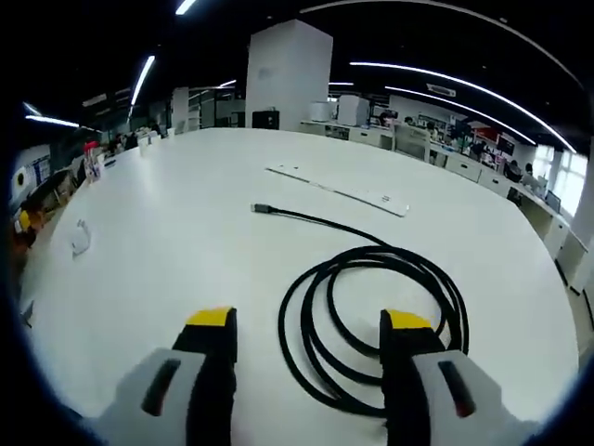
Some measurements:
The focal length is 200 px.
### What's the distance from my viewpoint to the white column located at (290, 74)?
From the lens, the white column located at (290, 74) is about 227.8 cm away.

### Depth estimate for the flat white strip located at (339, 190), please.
The camera depth at the flat white strip located at (339, 190) is 33.4 cm.

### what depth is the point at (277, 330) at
The distance from the camera to the point at (277, 330) is 12.3 cm.

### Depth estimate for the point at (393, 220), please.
In this image, the depth of the point at (393, 220) is roughly 26.5 cm.

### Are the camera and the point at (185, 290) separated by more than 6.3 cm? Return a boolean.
True

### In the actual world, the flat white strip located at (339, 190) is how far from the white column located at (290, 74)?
The actual distance between the flat white strip located at (339, 190) and the white column located at (290, 74) is close to 296.5 cm.

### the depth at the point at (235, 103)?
The point at (235, 103) appears at a camera distance of 533.8 cm.

